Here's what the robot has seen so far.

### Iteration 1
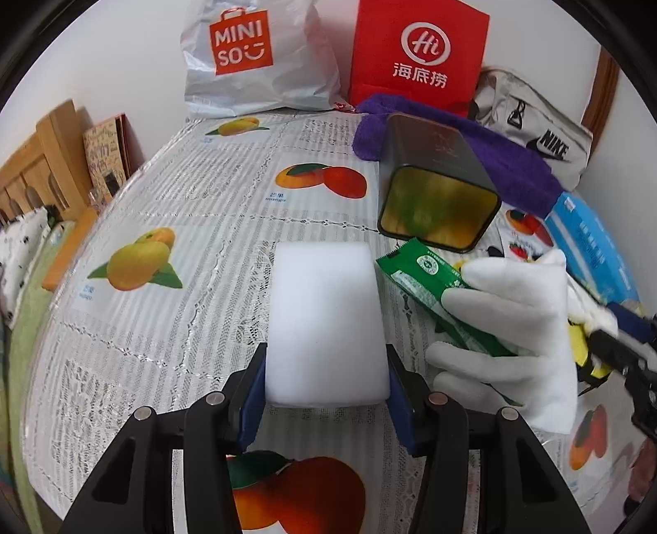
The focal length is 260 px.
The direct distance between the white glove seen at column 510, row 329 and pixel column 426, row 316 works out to 2.1 inches.
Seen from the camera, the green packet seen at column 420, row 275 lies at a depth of 6.2 inches.
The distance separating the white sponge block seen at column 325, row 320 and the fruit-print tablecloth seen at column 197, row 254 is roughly 4.3 inches.
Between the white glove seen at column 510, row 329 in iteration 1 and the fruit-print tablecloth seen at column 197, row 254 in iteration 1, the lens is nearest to the white glove.

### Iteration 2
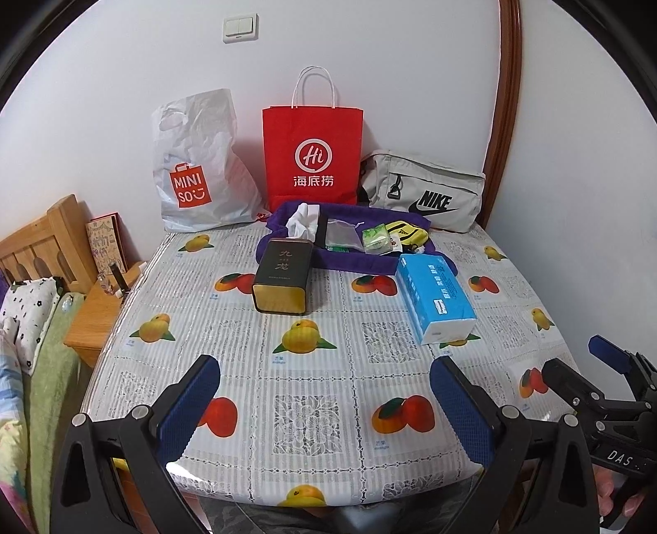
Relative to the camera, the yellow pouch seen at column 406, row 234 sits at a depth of 21.1 inches.
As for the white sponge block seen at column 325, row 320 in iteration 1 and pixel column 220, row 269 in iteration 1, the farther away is pixel column 220, row 269 in iteration 1.
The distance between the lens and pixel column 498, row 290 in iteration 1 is 4.3 inches.
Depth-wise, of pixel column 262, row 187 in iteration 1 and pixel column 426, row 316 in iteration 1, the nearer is pixel column 426, row 316 in iteration 1.
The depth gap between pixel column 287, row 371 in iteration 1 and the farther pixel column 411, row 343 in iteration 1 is 1.6 inches.
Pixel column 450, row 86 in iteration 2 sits 21.8 inches from the camera.
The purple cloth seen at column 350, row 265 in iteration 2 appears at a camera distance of 18.4 inches.
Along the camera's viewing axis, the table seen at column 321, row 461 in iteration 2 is 8.6 inches out.
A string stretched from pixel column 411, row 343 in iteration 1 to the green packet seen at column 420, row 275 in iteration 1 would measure 1.8 inches.
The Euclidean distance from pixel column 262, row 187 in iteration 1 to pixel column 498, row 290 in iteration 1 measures 7.6 inches.
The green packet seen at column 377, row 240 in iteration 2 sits 19.5 inches from the camera.
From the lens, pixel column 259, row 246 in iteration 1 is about 6.6 inches away.
